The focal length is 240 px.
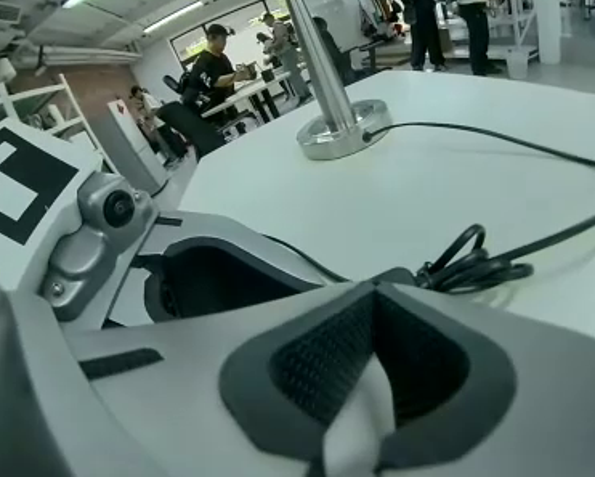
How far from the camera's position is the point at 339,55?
1.783 meters

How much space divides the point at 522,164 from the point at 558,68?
3179 millimetres

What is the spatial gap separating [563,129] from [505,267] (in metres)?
0.195

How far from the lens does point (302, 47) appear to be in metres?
0.256

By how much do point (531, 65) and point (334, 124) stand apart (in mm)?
3266

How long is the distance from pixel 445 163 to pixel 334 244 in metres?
0.134

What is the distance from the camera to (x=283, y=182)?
0.333m

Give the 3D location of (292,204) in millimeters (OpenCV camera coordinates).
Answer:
(-6, -38, 281)

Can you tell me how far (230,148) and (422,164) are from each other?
0.529 meters

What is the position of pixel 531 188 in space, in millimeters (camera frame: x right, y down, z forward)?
(175, -27, 126)

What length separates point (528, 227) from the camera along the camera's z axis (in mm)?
116

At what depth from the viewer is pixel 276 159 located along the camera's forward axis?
403mm

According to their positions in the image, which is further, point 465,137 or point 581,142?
point 465,137

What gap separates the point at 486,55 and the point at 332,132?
283.8 cm

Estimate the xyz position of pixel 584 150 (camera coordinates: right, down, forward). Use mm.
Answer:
(246, -59, 105)

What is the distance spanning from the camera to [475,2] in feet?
3.772

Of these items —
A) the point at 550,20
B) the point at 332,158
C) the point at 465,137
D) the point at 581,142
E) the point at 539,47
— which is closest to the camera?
the point at 581,142

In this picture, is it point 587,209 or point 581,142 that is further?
point 581,142

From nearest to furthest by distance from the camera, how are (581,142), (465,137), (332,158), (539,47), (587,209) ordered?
(587,209) < (581,142) < (465,137) < (332,158) < (539,47)

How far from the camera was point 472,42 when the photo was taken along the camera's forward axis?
4.936ft

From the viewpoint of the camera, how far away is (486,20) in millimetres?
1242

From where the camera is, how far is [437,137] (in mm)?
228
